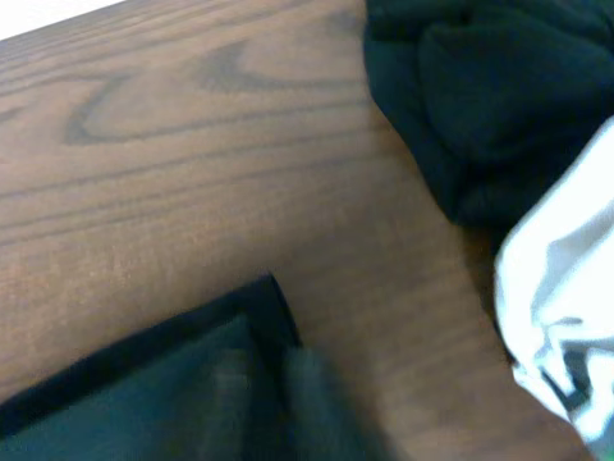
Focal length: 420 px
point 569,112 camera distance:
6.6 inches
point 62,441 distance to camera:
7.2 inches
foreground pick, point 291,65 vs point 56,342:
point 56,342
less depth (point 234,155 vs point 151,374):
point 151,374
